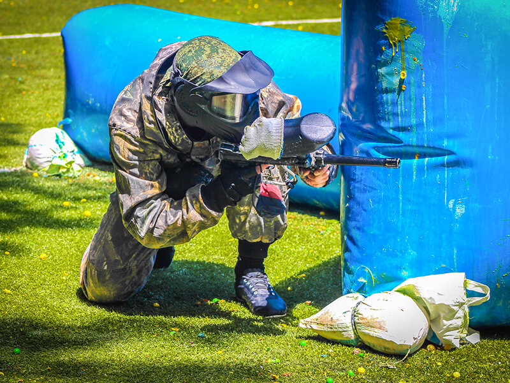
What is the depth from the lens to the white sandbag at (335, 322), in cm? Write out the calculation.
Edge pixels: (298, 325), (364, 297)
Physical size parallel to the image plane ≈ 34.5 cm
Size in the image = sqrt((364 - 298)^2 + (325 - 297)^2) = 72 px
Focal length ≈ 1180 px
Depth = focal length * physical size / size in the image = 1180 * 34.5 / 72 = 565.4 cm
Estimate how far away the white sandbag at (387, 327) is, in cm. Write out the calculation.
Edge pixels: (354, 323), (428, 323)
Physical size parallel to the image plane ≈ 34.2 cm
Size in the image = 428 - 354 = 74 px
Depth = focal length * physical size / size in the image = 1180 * 34.2 / 74 = 545.4 cm
